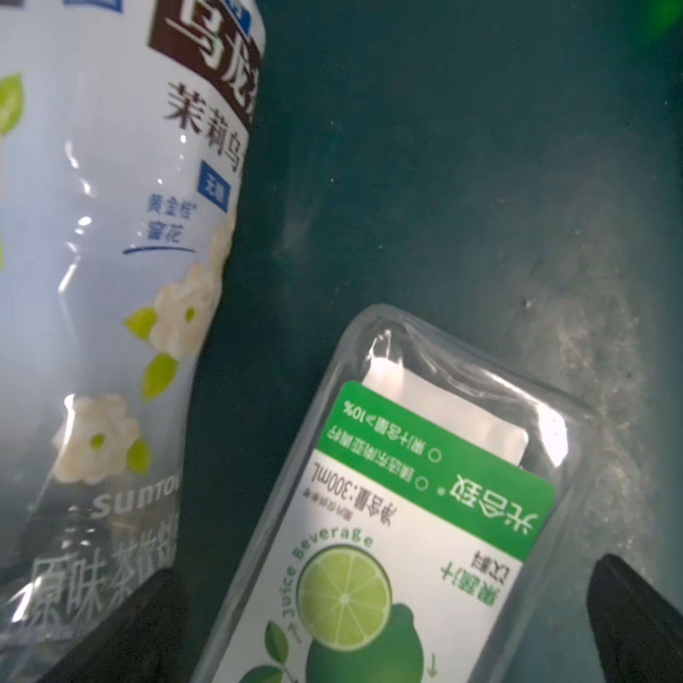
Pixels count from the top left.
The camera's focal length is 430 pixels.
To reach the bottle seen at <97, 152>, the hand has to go left.
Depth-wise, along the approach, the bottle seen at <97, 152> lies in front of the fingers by 1.6 inches.
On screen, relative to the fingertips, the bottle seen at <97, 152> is higher.
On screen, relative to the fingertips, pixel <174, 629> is lower.
